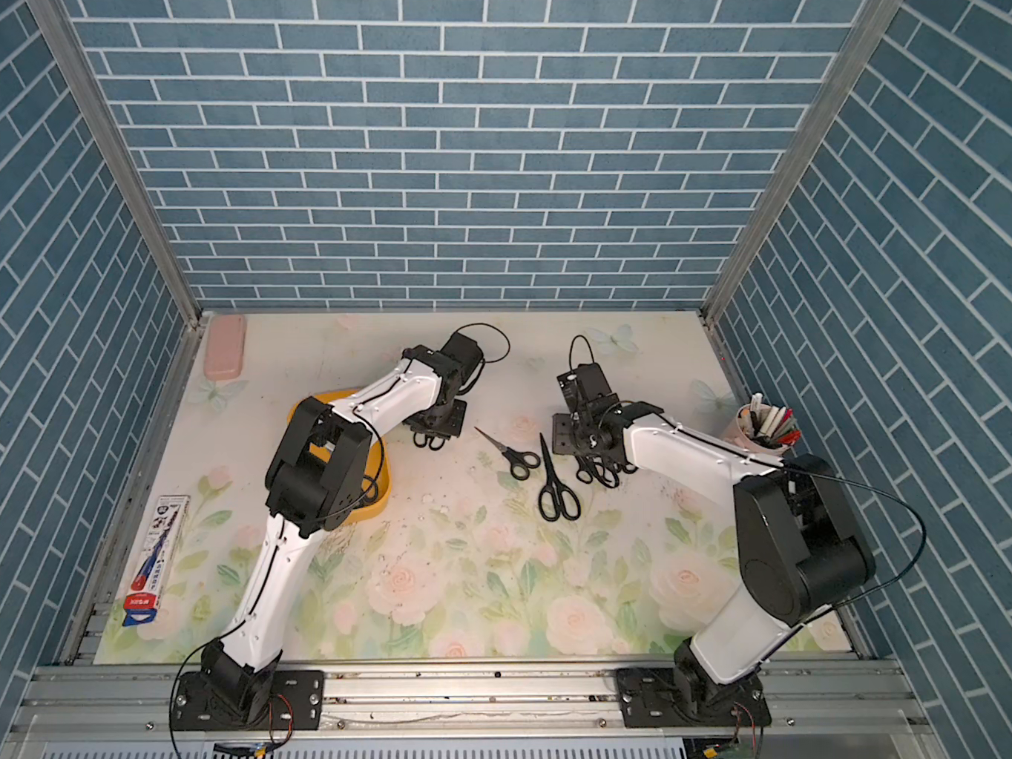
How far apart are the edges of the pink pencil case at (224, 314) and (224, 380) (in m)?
0.169
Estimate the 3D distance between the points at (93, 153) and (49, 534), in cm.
62.1
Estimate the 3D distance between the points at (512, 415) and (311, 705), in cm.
57.7
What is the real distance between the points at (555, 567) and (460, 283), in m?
0.623
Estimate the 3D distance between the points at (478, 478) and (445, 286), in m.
0.451
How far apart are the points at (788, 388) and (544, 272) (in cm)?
51.4
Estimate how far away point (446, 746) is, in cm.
72.6
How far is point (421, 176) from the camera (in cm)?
101.0
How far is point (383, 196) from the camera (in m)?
1.041
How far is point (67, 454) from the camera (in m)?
0.845
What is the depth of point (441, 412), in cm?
85.7
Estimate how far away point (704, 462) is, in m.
0.559
